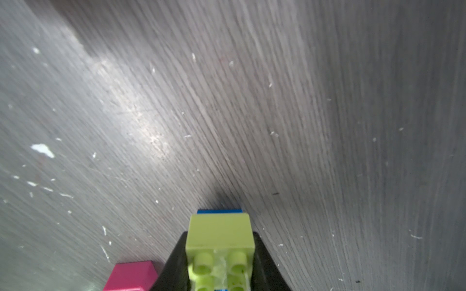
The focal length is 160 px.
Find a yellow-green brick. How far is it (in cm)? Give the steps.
Pixel: (220, 246)
Endpoints: (186, 252), (254, 252)
Span in the image = 254 - 186 = 68 px
Physical span ≈ 3.1 cm
Depth = focal length · physical span / span in the image = 160 · 3.1 / 68 = 7.3 cm
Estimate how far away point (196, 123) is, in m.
0.087
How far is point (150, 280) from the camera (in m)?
0.135
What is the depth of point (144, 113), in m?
0.084
